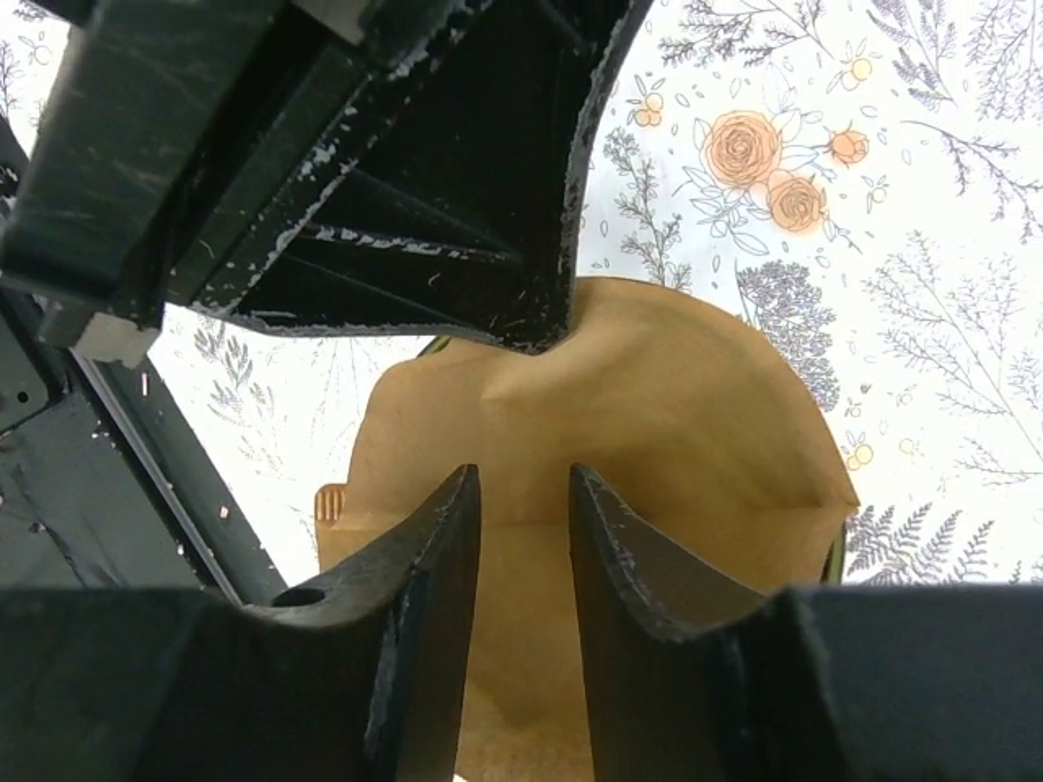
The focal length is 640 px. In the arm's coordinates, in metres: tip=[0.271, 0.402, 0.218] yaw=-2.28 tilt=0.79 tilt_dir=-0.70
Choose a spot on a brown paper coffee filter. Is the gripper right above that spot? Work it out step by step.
Brown paper coffee filter: pixel (664, 395)
Going straight down, the gripper lands at: (520, 476)
Offset right in the image ≈ 0.032 m
Offset up in the image ≈ 0.020 m
Image right, in the arm's axes = (cos(yaw), sin(yaw)) = (cos(-2.28), sin(-2.28)) = (-0.651, -0.759)
Image up, in the arm's axes = (-sin(yaw), cos(yaw)) = (0.759, -0.651)
Move = offset right · image right + offset up · image up = 0.032 · (-0.651, -0.759) + 0.020 · (0.759, -0.651) = (-0.006, -0.037) m
Target = tip + move = (0.271, 0.402) + (-0.006, -0.037) = (0.265, 0.365) m
Length of the move = √((-0.006)² + (-0.037)²) = 0.037 m
Lined up (within 0.02 m)? 0.037 ≥ 0.02, so no
